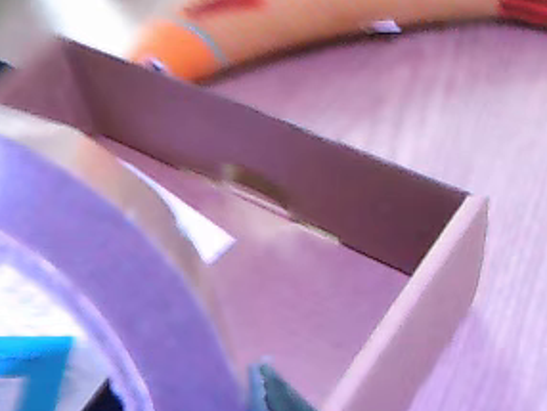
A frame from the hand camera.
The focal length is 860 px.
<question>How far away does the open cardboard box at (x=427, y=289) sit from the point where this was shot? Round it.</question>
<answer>11 inches</answer>
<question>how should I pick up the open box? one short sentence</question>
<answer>Pinch one of its thin side walls gently so it doesn't bend.</answer>
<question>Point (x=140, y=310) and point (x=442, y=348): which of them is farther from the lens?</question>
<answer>Point (x=442, y=348)</answer>
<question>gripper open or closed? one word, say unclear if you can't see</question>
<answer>unclear</answer>
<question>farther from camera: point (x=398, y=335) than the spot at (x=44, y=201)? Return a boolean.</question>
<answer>True</answer>
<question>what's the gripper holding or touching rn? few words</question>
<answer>can't tell, gripper not clearly visible</answer>
